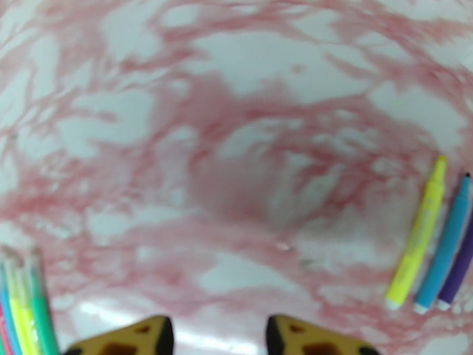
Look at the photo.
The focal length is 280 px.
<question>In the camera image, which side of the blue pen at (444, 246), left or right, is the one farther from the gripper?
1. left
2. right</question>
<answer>2</answer>
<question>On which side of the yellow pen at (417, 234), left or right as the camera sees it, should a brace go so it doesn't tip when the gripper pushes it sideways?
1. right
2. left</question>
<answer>1</answer>
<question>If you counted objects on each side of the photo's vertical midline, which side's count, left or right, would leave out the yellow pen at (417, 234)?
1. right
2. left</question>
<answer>2</answer>
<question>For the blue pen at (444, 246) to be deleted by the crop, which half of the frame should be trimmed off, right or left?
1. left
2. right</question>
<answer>2</answer>
